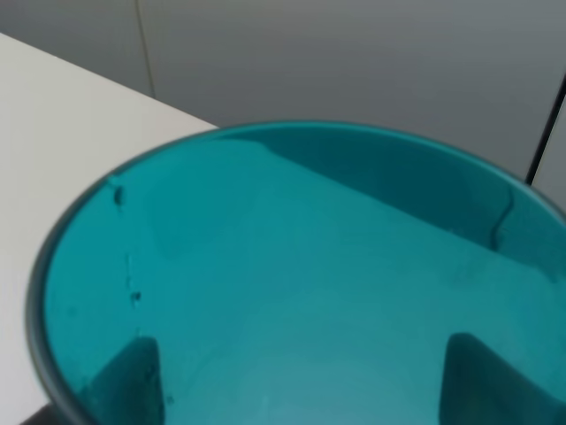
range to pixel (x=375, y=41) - 40.8 cm
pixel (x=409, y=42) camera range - 39.4 cm
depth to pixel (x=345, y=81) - 44.6 cm
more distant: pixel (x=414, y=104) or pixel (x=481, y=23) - Pixel (x=414, y=104)
